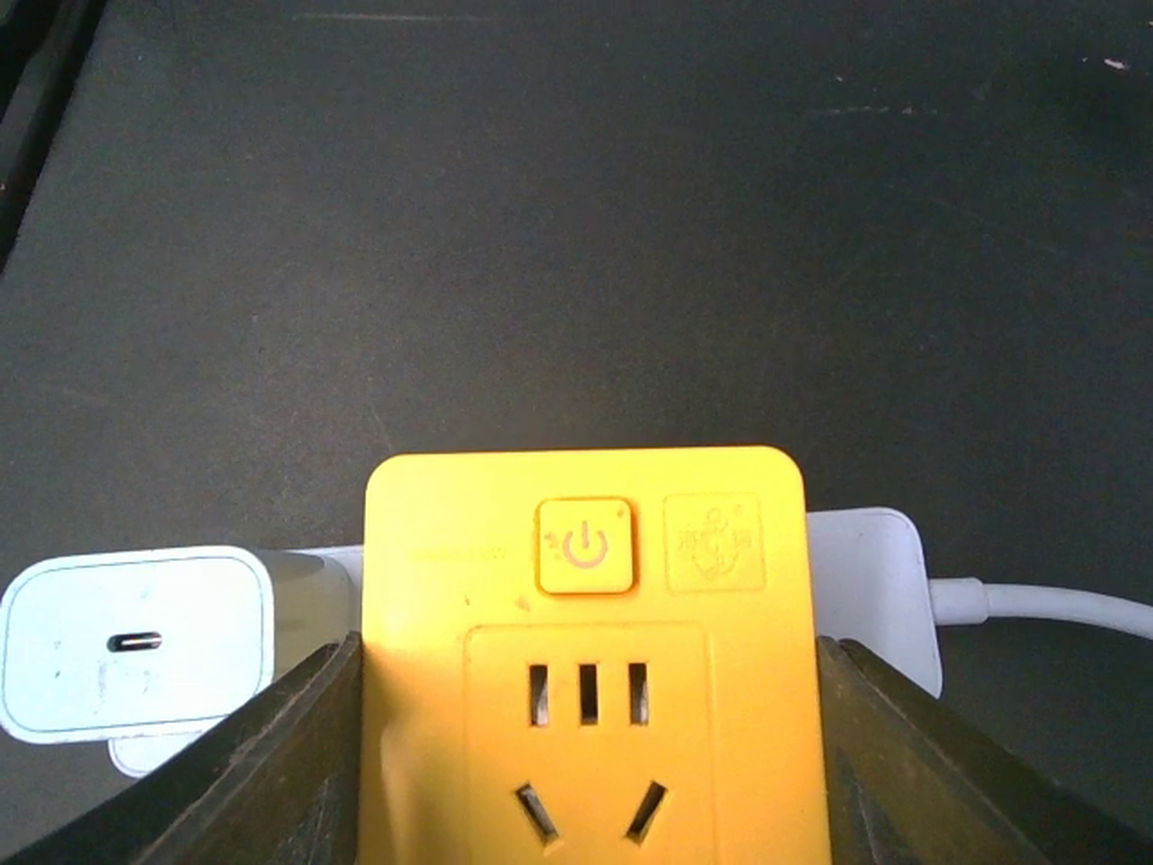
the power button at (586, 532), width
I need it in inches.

0.5 inches.

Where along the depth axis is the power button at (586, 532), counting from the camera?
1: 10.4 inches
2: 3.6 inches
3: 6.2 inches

2

